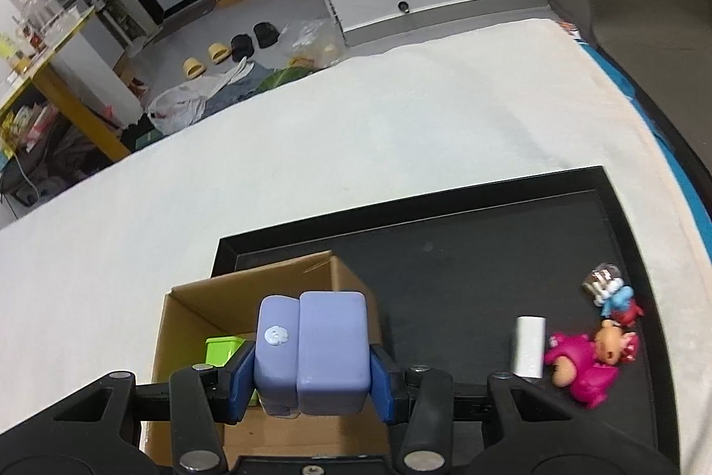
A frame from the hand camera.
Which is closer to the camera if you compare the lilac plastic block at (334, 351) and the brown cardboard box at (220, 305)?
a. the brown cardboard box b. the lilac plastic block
b
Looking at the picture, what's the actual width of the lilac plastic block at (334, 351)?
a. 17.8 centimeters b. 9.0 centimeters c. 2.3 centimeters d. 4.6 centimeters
c
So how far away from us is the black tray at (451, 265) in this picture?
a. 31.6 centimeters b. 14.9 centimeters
a
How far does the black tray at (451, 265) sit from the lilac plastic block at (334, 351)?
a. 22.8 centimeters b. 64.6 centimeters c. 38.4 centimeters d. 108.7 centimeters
a
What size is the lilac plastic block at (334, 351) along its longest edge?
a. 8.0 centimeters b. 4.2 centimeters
b
